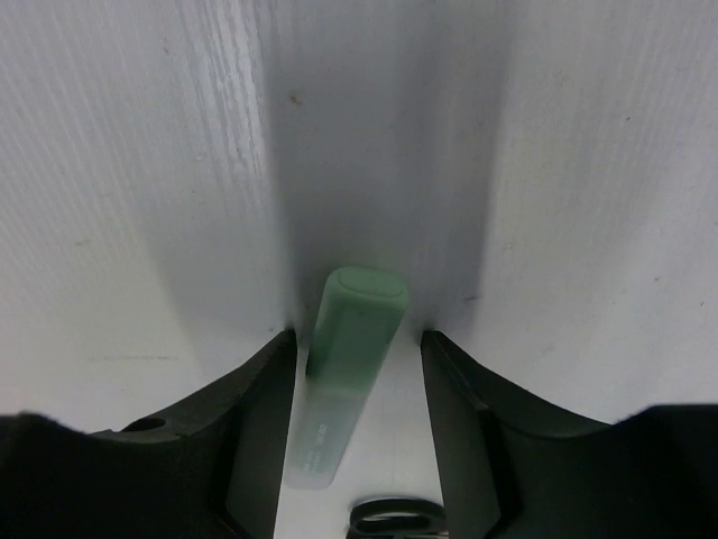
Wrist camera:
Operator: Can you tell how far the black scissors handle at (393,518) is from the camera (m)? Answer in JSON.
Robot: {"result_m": 0.223}
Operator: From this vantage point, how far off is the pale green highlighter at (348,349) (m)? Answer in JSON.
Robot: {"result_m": 0.129}
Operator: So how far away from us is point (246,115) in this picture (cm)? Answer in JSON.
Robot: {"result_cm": 10.4}
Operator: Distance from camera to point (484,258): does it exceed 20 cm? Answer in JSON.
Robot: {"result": false}
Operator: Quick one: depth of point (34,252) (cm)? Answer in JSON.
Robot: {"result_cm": 12.9}
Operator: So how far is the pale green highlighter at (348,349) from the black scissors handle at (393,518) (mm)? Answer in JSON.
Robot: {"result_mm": 141}
